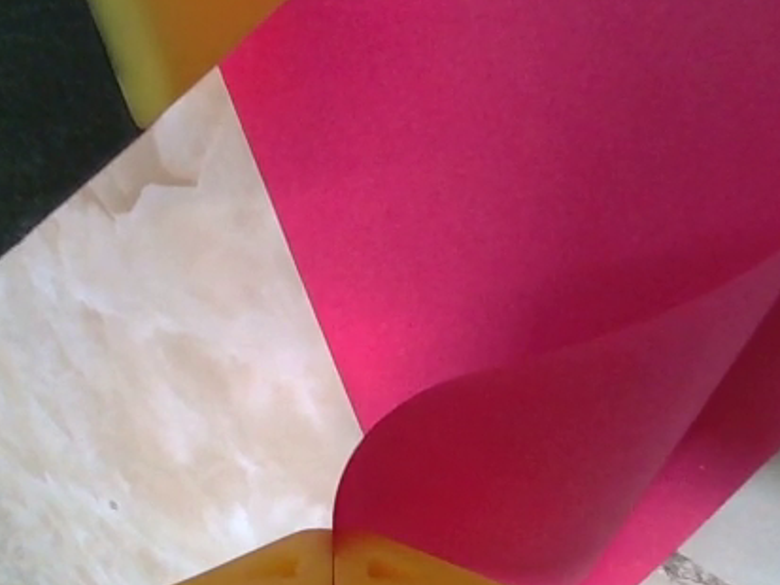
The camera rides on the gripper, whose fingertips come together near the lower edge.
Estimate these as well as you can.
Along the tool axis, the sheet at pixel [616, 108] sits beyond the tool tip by 1.8 cm.
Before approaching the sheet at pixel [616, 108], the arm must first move 3.3 cm to the right and 5.3 cm up.
